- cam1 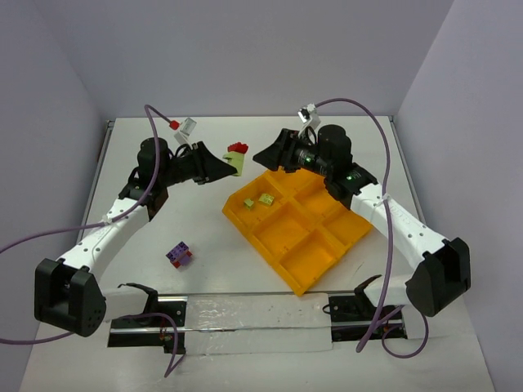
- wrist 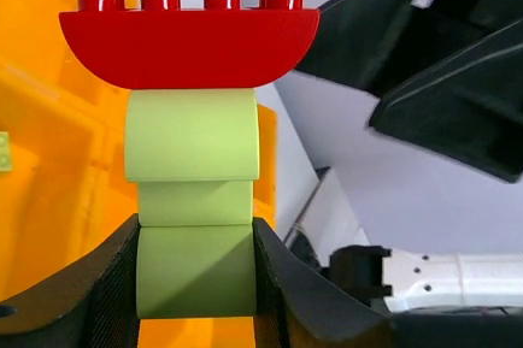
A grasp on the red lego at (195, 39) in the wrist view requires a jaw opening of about 0.7 in.
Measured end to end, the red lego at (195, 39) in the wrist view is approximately 2.4 in.
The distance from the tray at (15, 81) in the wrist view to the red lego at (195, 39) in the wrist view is 9.7 in.
